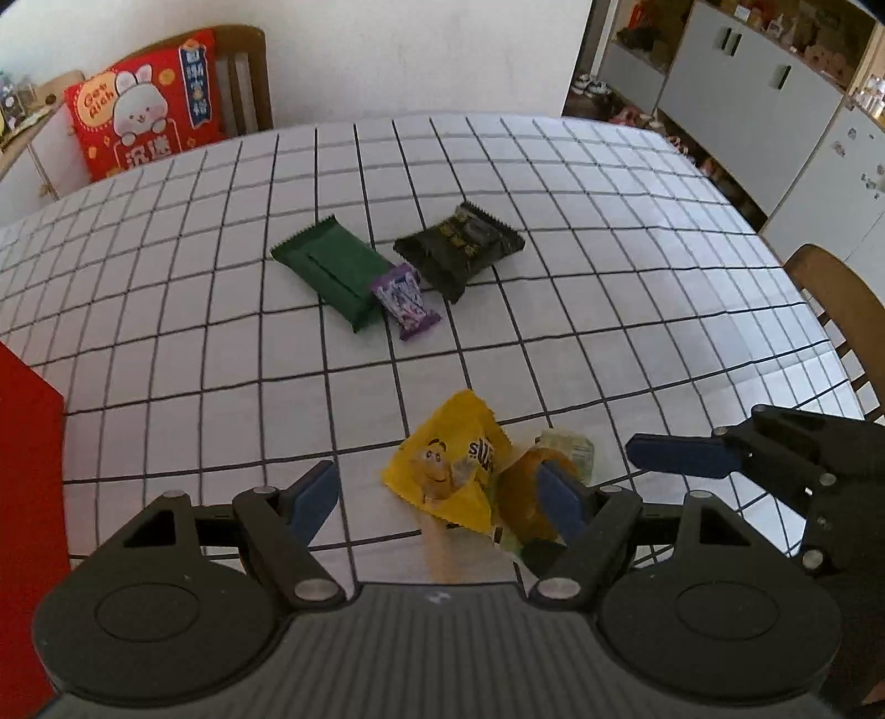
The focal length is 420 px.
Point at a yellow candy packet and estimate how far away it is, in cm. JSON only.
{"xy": [443, 470], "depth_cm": 16.8}
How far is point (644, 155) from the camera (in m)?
0.379
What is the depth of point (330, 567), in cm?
17.3
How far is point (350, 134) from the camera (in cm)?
33.9
